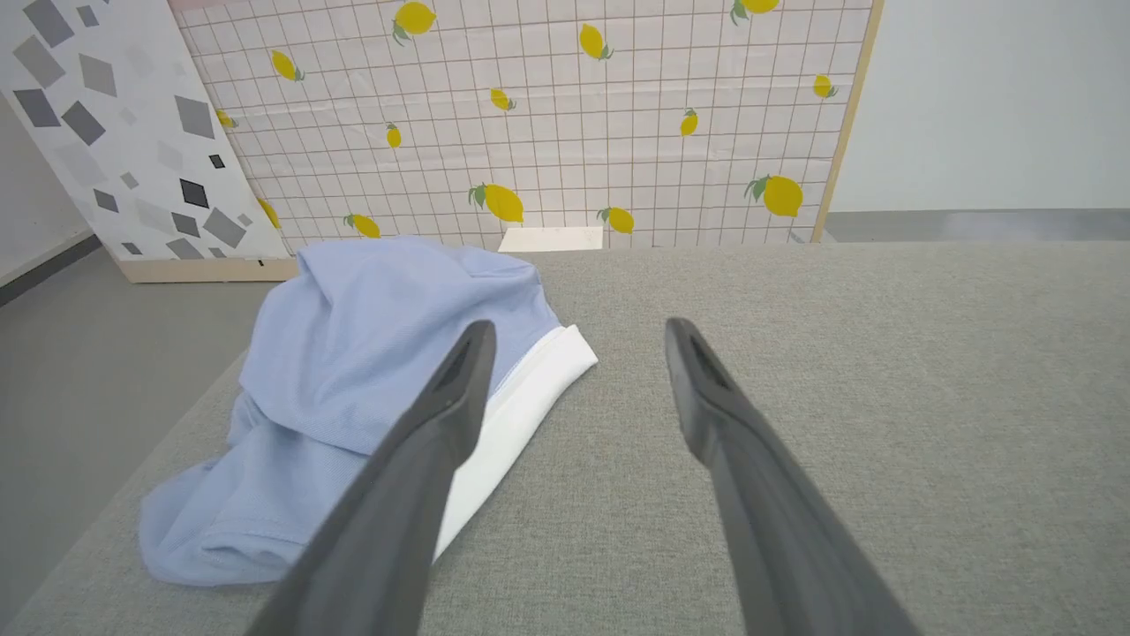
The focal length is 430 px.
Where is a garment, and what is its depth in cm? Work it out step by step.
Pixel: (371, 354)
Opposite edges: (226, 583), (491, 253)
Span in the image = √((491 - 226)² + (583 - 253)²) = 423 px
Real span ≈ 25.0 cm
Depth = focal length · real span / span in the image = 430 · 25.0 / 423 = 25.4 cm
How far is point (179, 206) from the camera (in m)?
1.02
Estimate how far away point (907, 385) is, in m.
0.26
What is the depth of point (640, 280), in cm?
38.7
